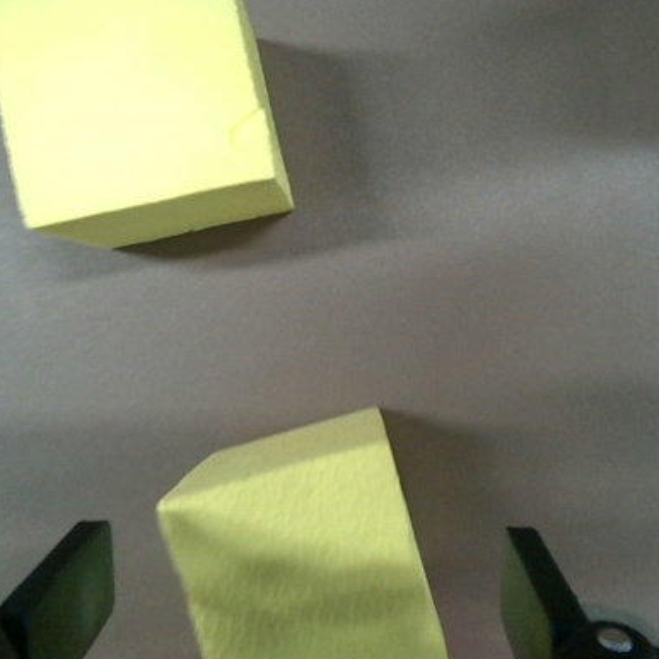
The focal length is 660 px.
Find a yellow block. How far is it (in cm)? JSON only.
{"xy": [289, 533], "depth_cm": 15.9}
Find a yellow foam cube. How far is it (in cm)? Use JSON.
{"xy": [127, 67], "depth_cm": 16.2}
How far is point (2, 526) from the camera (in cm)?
22.2
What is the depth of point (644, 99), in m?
0.221
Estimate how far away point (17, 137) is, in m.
0.162
